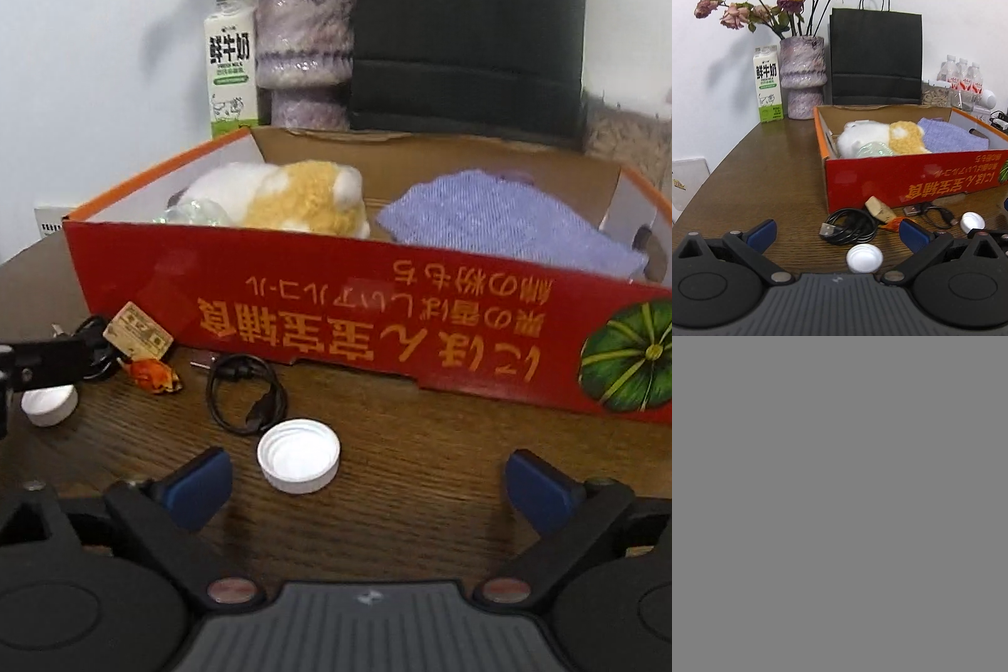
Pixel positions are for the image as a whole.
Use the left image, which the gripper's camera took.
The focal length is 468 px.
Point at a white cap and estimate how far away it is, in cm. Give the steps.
Position in the image: (299, 456)
Opposite edges: (256, 456), (340, 456)
Size in the image = 340 − 256 = 84 px
Real size ≈ 3.1 cm
Depth = focal length × real size ÷ size in the image = 468 × 3.1 ÷ 84 = 17.3 cm
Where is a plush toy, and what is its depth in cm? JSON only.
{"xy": [295, 196], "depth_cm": 22.9}
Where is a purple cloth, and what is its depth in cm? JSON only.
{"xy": [502, 222], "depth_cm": 25.8}
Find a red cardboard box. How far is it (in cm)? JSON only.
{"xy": [408, 316], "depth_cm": 18.5}
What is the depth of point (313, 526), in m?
0.152
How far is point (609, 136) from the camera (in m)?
0.415
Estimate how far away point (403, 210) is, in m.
0.279
